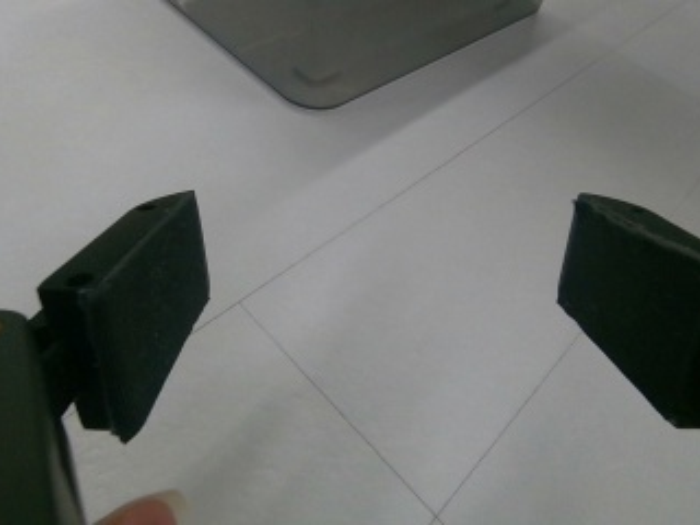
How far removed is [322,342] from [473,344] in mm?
55

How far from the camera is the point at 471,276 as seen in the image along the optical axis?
0.624ft

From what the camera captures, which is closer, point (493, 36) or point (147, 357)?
point (147, 357)

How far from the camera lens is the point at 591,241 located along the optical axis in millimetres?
92

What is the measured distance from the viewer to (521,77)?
28.2 cm

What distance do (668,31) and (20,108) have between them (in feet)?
1.387

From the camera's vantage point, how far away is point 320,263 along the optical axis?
182 mm

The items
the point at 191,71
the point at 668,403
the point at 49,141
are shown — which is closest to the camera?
the point at 668,403

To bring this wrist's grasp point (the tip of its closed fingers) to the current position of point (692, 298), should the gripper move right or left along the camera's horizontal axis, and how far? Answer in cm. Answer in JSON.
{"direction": "right", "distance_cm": 4.7}

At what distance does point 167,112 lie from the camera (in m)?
0.217

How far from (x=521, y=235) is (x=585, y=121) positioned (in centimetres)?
10.7

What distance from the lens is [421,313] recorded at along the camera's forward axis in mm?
176

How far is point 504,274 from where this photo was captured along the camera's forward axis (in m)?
0.194

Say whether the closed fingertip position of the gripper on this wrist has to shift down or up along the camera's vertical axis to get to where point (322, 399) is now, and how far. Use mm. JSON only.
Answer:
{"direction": "down", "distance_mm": 48}

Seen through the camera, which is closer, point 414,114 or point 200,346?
point 200,346

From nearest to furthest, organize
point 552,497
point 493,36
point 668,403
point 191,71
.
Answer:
1. point 668,403
2. point 552,497
3. point 191,71
4. point 493,36

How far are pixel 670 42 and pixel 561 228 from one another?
9.33 inches

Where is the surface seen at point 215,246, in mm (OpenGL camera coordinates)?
(-51, 6, -180)

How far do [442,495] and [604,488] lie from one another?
2.12 inches

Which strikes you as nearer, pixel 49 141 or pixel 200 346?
pixel 200 346

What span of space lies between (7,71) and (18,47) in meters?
0.019

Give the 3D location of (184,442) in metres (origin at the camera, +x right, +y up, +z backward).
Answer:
(-0.048, -0.053, -0.138)

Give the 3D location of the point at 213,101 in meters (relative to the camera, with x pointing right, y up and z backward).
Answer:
(-0.065, 0.077, -0.226)

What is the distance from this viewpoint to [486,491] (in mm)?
143

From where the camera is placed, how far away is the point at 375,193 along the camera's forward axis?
0.683 feet

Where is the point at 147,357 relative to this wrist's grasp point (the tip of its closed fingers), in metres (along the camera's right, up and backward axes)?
(-0.040, -0.021, 0.027)

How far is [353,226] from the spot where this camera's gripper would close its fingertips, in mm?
88
